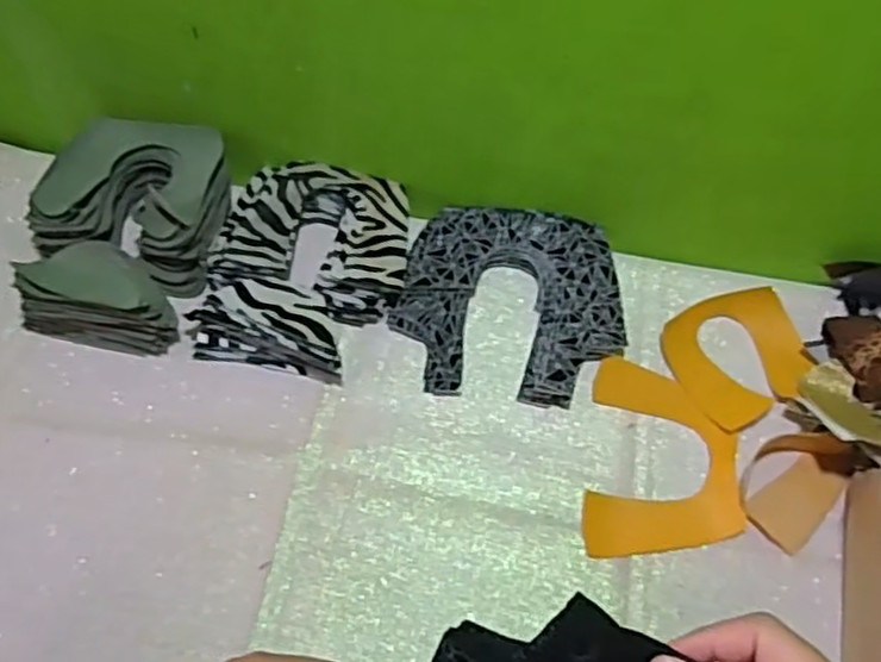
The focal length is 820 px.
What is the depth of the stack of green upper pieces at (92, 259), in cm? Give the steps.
Edge pixels: (120, 119), (120, 352)
Actual span ≈ 20.5 cm
Span in the image = 352 − 119 = 233 px
Distance = focal length × actual span ÷ span in the image = 820 × 20.5 ÷ 233 = 72.1 cm
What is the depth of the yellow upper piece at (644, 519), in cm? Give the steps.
Edge pixels: (623, 357), (623, 557)
Actual span ≈ 15.8 cm
Span in the image = 557 − 357 = 200 px
Distance = focal length × actual span ÷ span in the image = 820 × 15.8 ÷ 200 = 64.8 cm
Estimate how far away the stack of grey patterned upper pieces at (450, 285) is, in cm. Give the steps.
Edge pixels: (387, 318), (624, 318)
Actual span ≈ 20.7 cm
Span in the image = 624 − 387 = 237 px
Distance = focal length × actual span ÷ span in the image = 820 × 20.7 ÷ 237 = 71.6 cm
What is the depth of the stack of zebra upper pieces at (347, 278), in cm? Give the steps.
Edge pixels: (206, 274), (405, 272)
Actual span ≈ 17.4 cm
Span in the image = √((405 − 206)² + (274 − 272)²) = 199 px
Distance = focal length × actual span ÷ span in the image = 820 × 17.4 ÷ 199 = 71.7 cm
